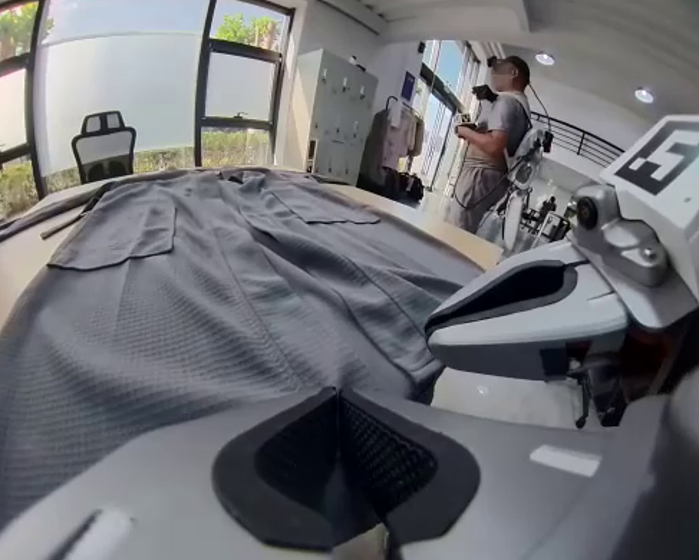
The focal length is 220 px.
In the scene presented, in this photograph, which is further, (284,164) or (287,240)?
(284,164)

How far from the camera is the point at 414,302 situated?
18.5cm

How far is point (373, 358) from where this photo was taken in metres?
0.137

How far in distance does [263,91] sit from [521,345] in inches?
124.81

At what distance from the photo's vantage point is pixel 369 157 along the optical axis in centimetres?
315.0

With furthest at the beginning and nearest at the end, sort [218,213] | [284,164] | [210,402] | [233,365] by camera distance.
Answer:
[284,164] > [218,213] > [233,365] > [210,402]

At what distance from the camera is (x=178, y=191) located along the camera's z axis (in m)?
0.344

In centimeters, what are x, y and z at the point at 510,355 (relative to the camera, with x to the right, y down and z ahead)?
(7.4, 3.4, 8.5)

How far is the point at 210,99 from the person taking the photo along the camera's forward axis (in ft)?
5.435

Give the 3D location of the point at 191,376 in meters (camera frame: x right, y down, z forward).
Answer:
(-0.088, 0.055, 0.098)

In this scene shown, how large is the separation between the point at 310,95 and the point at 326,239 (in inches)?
93.50

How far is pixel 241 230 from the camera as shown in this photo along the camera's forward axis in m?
0.239

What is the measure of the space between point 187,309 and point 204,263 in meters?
0.064

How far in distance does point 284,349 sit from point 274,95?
3135 millimetres

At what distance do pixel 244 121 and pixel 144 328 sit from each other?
115.53 inches

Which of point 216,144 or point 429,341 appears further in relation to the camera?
point 216,144

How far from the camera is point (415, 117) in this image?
314.0 cm

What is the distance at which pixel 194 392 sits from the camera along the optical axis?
0.092 meters

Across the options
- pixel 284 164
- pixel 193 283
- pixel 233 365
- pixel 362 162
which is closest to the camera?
pixel 233 365

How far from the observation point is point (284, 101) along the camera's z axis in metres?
2.061

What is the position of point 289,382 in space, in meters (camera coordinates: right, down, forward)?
(-0.033, 0.057, 0.110)

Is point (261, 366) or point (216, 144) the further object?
point (216, 144)

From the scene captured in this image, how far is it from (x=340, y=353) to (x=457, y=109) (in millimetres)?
7546
